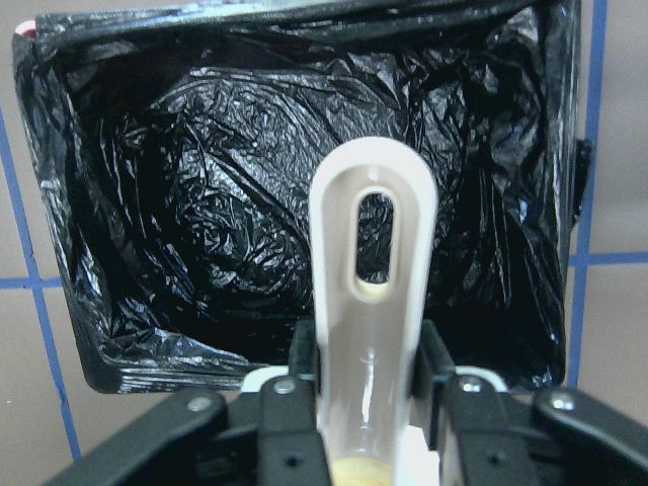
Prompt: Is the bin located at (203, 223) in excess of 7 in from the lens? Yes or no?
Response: Yes

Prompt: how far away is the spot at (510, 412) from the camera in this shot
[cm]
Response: Approximately 10.6 cm

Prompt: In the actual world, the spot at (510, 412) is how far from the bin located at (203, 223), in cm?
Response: Approximately 30.6 cm

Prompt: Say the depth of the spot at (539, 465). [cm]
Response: Approximately 10.4 cm

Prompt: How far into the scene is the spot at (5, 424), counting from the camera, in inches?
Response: Approximately 18.7 in

